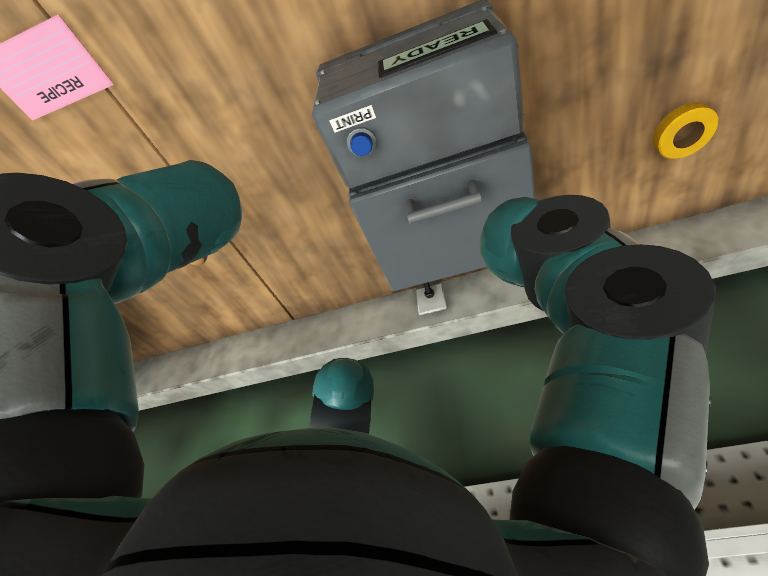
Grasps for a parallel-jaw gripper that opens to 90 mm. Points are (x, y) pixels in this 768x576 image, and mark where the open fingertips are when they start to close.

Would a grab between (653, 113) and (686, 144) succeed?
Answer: No

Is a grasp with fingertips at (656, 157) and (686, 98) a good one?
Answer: Yes

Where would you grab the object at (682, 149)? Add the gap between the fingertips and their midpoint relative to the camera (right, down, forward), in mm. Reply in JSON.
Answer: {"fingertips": [[651, 155], [714, 99]], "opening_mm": 90, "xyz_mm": [403, -216, 558]}

